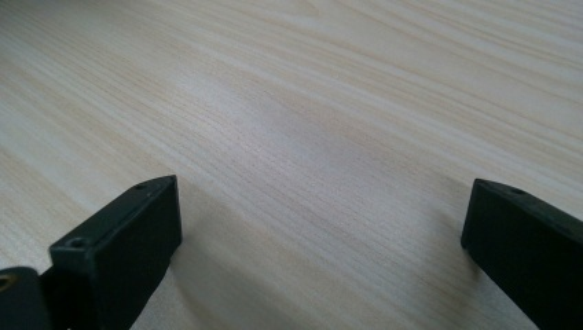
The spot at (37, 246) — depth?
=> Approx. 97 mm
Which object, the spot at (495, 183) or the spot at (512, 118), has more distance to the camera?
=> The spot at (512, 118)
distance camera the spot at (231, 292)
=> Approx. 92 mm
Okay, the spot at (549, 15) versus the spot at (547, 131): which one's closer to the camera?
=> The spot at (547, 131)
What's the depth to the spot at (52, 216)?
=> Approx. 102 mm
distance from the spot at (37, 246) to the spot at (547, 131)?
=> Approx. 190 mm
